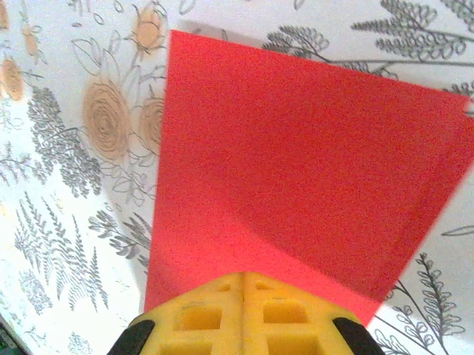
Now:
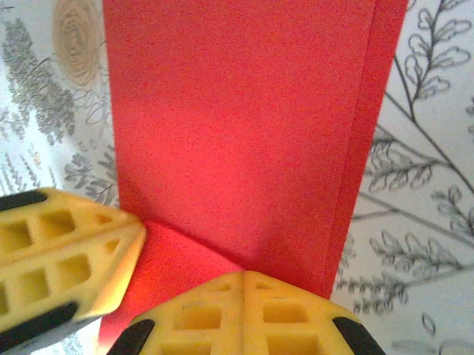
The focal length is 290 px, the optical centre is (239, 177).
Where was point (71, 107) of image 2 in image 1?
[98, 173]
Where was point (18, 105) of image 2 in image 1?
[41, 156]
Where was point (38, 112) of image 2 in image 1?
[62, 167]
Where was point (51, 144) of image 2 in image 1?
[75, 196]
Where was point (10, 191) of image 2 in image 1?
[28, 223]
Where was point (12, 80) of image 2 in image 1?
[36, 134]
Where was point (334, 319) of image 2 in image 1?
on the gripper
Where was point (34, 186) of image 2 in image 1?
[55, 225]
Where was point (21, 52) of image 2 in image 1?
[47, 115]
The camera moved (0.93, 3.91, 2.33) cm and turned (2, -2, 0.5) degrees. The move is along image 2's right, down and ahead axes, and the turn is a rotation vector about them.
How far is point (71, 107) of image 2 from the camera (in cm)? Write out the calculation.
Same point in image 1: (98, 173)
Lens distortion: small
With the camera's turn undone = (98, 173) rotated by (-2, 2, -0.5) degrees = (110, 184)
Disparity in y = 184 − 107 = 77 px
Pixels from centre = 184 − 177 = 7 px
Depth = (focal length × move down − pixels from centre × move ahead) ÷ disparity = (290 × 3.91 − 7 × 2.33) ÷ 77 = (1133.9 − 16.31) ÷ 77 = 1117.59 ÷ 77 = 14.5 cm
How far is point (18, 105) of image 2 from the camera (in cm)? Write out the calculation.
Same point in image 1: (41, 156)
Lens distortion: small
With the camera's turn undone = (41, 156) rotated by (-2, 2, -0.5) degrees = (56, 168)
Disparity in y = 168 − 105 = 63 px
Pixels from centre = 168 − 177 = -9 px
Depth = (focal length × move down − pixels from centre × move ahead) ÷ disparity = (290 × 3.91 − (-9) × 2.33) ÷ 63 = (1133.9 − (-20.97)) ÷ 63 = 1154.87 ÷ 63 = 18.3 cm
